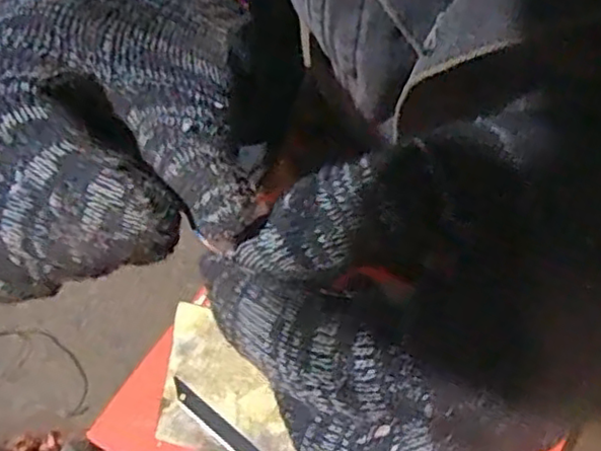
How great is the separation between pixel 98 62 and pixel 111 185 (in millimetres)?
45

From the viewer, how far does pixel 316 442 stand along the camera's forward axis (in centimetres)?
15.1

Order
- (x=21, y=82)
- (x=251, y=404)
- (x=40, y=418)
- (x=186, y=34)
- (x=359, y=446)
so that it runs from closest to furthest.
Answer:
(x=359, y=446) < (x=21, y=82) < (x=186, y=34) < (x=251, y=404) < (x=40, y=418)

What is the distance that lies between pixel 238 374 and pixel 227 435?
0.104 feet

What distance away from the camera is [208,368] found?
1.166 ft

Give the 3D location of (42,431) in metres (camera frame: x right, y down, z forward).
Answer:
(-0.298, 0.244, 0.829)

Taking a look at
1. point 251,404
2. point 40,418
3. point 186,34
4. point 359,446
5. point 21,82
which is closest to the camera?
point 359,446

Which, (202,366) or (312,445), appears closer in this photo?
(312,445)

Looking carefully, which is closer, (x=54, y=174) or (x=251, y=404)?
(x=54, y=174)

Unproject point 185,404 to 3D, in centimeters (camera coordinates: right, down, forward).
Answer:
(-5.6, 9.2, 34.7)

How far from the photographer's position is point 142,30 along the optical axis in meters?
0.198

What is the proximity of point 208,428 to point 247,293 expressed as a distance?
205 mm

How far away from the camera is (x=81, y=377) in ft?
2.817

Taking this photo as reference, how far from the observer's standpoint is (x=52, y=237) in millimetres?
171

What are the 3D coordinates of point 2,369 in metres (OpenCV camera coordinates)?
(-0.360, 0.179, 0.878)

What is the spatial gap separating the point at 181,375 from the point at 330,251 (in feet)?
0.730

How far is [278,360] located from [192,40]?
10.7 cm

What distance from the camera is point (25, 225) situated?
0.563 ft

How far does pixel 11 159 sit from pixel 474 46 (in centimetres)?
14.4

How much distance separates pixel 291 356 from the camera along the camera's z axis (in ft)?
0.467

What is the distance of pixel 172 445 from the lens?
337 mm

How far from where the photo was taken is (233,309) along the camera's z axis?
15.6cm
